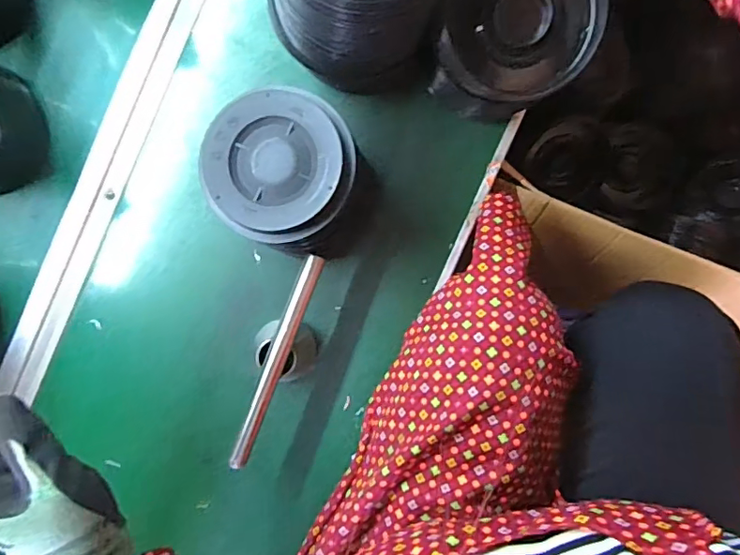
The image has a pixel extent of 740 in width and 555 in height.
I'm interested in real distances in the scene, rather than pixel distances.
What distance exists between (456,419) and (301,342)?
7.39 inches

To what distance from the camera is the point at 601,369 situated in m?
0.48

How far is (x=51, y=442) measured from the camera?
32.4 centimetres

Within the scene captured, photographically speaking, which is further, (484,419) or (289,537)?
(289,537)

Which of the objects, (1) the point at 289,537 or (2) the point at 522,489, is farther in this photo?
(1) the point at 289,537

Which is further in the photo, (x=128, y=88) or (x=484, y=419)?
(x=128, y=88)

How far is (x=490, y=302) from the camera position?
1.438 feet

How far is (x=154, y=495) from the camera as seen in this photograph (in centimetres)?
54.8

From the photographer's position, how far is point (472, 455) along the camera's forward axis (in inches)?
16.55

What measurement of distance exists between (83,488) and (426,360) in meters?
0.26

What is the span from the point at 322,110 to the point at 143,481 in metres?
0.41

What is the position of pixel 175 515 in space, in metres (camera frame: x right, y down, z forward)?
(-0.198, 0.244, 0.554)

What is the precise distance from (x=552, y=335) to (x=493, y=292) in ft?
0.21

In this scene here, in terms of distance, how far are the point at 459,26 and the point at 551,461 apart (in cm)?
38.2

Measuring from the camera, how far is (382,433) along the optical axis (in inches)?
18.69

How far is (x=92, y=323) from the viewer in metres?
0.55

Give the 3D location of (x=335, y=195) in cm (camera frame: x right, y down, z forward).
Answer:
(-2.6, -6.3, 40.8)

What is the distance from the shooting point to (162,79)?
53.6cm

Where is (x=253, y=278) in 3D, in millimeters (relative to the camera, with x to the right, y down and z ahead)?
(-117, 1, 541)

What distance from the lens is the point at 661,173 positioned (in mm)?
781

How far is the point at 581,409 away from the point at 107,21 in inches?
23.76
